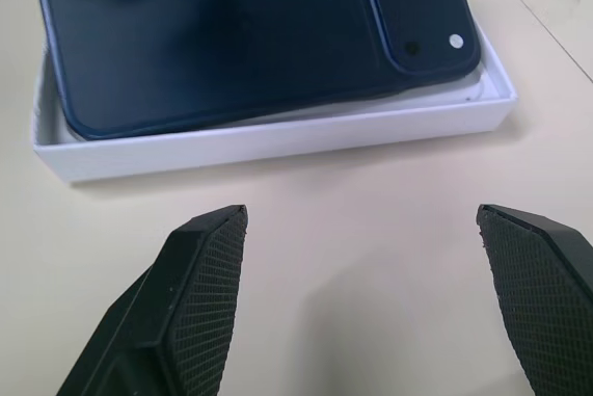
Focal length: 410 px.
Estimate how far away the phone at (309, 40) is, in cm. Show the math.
Real size ≈ 16.3 cm
Edges: (48, 40), (478, 40)
Apparent size = 478 − 48 = 430 px
Depth = focal length × real size ÷ apparent size = 410 × 16.3 ÷ 430 = 15.5 cm
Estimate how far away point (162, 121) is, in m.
0.140
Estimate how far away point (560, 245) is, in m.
0.071
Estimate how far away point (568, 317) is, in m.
0.066
